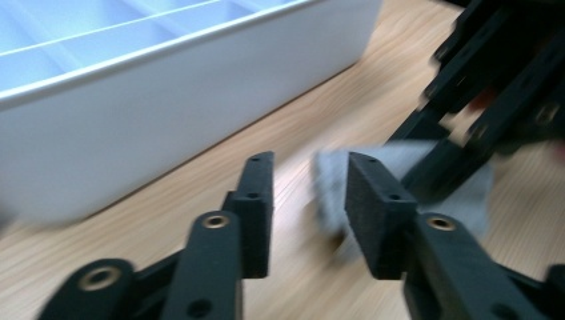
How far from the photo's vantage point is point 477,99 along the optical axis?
0.493 feet

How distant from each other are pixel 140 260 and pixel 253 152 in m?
0.089

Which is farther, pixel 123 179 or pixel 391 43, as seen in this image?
pixel 391 43

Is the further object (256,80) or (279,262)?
(256,80)

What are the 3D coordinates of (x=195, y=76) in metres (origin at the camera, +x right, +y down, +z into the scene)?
(-0.042, -0.040, 0.139)

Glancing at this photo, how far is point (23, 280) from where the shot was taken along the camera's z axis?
127mm

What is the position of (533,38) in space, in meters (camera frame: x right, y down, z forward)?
(0.107, -0.052, 0.123)

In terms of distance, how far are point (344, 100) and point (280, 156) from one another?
3.31 inches

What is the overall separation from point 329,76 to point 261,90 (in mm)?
86

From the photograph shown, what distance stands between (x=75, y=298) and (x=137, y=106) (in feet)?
0.305

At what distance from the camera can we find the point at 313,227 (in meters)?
0.157

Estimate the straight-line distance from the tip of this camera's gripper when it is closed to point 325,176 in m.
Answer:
0.036

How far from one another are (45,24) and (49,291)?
214 mm

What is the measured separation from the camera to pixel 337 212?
0.469ft

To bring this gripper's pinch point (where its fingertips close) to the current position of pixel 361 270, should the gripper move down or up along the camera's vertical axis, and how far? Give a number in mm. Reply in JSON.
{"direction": "down", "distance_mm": 47}

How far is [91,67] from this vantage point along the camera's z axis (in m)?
0.104

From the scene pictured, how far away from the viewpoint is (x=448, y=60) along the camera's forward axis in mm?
150

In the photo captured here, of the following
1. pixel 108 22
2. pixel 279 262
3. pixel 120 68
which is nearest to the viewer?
pixel 120 68

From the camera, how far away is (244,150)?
191mm

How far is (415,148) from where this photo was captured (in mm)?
140

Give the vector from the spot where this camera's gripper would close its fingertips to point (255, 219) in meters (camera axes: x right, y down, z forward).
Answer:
(-0.017, 0.008, -0.037)

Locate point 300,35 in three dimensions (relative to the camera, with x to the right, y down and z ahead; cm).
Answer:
(1.1, -7.8, 17.9)

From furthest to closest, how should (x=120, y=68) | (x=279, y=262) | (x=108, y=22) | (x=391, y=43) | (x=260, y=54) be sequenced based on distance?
(x=391, y=43), (x=108, y=22), (x=260, y=54), (x=279, y=262), (x=120, y=68)

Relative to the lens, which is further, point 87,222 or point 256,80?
point 256,80

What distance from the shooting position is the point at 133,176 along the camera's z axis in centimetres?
15.1

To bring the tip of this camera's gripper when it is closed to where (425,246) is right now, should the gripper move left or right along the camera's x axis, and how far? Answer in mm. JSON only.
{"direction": "right", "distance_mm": 21}

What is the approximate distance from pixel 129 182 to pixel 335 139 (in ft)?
0.432
